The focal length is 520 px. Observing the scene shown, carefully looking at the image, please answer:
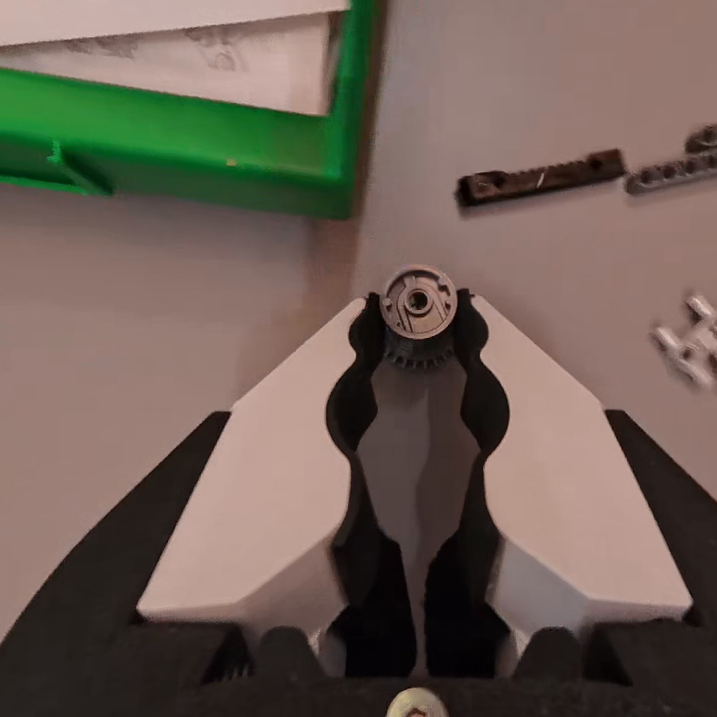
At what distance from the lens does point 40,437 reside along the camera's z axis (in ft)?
0.54

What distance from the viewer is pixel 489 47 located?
16.9 centimetres

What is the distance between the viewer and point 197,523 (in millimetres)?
78

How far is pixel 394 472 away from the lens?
16.1 cm

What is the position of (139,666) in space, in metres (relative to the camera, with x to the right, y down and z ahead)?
(-0.024, 0.034, 0.061)

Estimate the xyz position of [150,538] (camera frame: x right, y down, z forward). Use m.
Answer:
(-0.028, 0.025, 0.076)

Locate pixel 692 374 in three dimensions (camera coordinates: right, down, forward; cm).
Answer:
(10.9, 0.5, 15.5)

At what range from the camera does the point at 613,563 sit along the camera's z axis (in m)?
0.07

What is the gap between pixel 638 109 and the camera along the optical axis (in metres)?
0.17

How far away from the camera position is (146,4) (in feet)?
0.39

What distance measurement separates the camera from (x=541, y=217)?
165mm

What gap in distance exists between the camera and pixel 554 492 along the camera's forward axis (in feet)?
0.25
